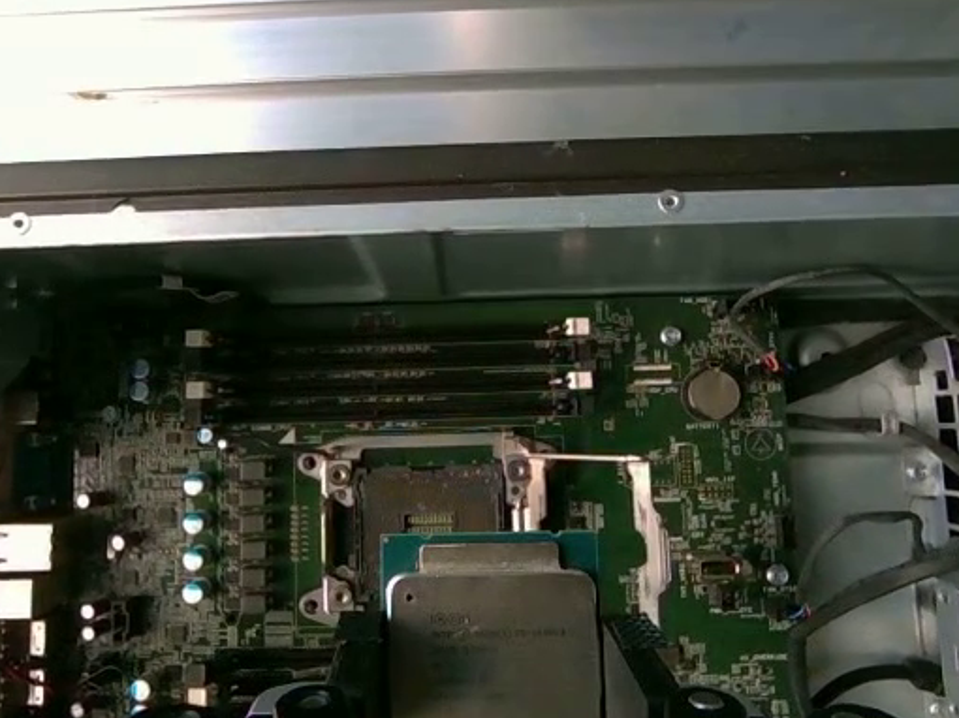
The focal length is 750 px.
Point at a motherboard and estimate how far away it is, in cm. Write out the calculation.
Position in the image: (269, 440)
Endpoints: (95, 520), (788, 507)
Apparent span = √((788 - 95)² + (520 - 507)²) = 693 px
Real span ≈ 27.6 cm
Distance from the camera = focal length × real span / apparent span = 750 × 27.6 / 693 = 29.9 cm
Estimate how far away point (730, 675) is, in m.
0.283
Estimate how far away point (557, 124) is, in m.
0.329
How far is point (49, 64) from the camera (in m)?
0.340
